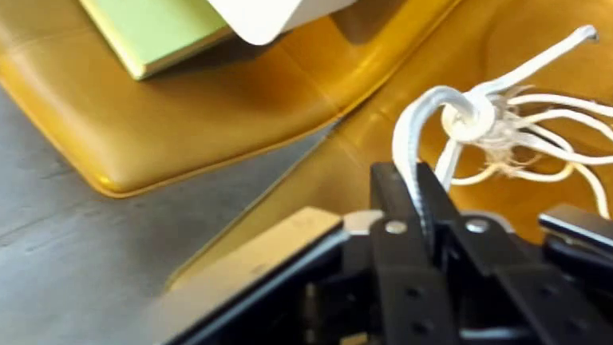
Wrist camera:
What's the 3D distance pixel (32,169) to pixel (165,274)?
approximately 194 mm
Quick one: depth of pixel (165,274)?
approximately 707 mm
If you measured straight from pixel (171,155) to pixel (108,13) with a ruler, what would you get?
approximately 153 mm
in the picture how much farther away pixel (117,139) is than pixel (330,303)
approximately 381 mm
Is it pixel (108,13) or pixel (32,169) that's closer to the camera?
pixel (108,13)
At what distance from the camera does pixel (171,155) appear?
approximately 516 mm
